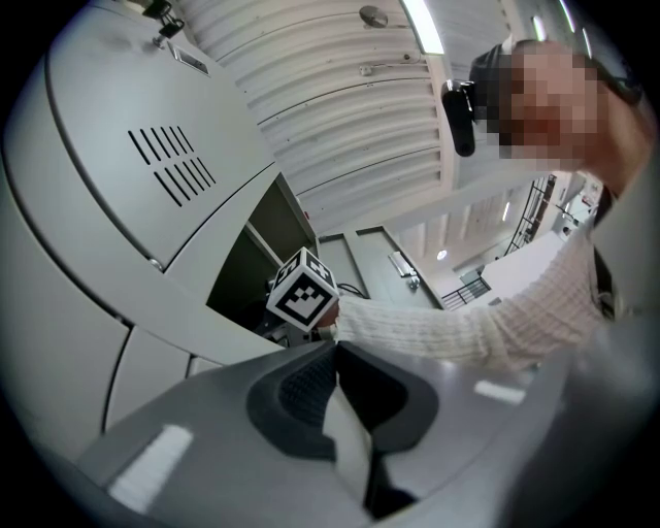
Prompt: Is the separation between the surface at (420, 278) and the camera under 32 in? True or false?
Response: true

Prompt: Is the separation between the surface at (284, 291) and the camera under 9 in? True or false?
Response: true

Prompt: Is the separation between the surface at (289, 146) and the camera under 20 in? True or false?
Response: false

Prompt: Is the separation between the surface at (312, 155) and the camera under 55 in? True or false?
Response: true

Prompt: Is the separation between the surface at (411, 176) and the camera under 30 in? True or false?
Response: false

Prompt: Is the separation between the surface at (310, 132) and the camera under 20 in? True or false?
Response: false

